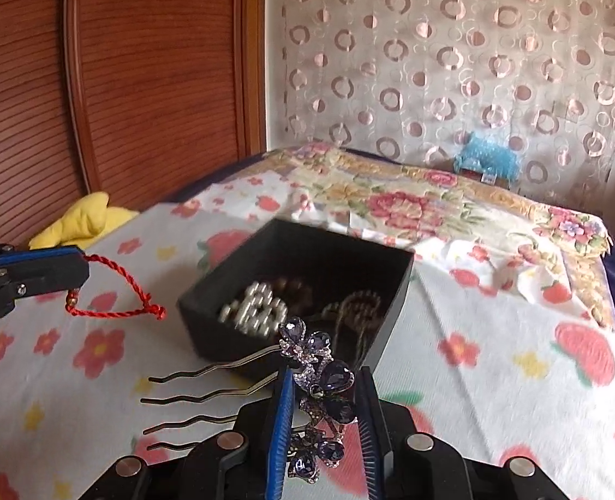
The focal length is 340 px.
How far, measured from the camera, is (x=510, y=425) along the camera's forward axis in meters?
0.176

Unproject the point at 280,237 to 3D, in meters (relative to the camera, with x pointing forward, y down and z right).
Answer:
(0.299, -0.011, -0.024)

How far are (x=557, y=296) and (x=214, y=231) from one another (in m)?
0.701

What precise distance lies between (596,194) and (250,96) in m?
1.960

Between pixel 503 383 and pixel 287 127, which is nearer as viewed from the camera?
pixel 503 383

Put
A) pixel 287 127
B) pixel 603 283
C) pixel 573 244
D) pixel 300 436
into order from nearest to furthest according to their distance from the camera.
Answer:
pixel 300 436, pixel 603 283, pixel 573 244, pixel 287 127

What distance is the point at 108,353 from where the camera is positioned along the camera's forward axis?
9.44 inches

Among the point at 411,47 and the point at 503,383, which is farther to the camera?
the point at 411,47

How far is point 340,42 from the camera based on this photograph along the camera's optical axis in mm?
1822

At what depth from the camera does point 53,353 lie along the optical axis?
23.6 centimetres

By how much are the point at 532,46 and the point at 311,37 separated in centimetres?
134.1

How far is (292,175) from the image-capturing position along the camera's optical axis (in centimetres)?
121.9

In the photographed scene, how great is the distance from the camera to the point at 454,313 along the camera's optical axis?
273 millimetres

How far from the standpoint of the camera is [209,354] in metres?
0.228

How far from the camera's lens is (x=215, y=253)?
361mm

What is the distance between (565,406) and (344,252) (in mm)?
224

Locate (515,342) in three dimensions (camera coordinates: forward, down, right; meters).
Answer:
(0.239, 0.075, 0.178)

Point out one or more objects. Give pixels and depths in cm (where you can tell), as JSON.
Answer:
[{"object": "bracelet", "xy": [119, 303]}, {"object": "purple jewelled hair comb", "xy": [321, 364], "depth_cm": 11.8}, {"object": "black open box", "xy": [395, 308]}]
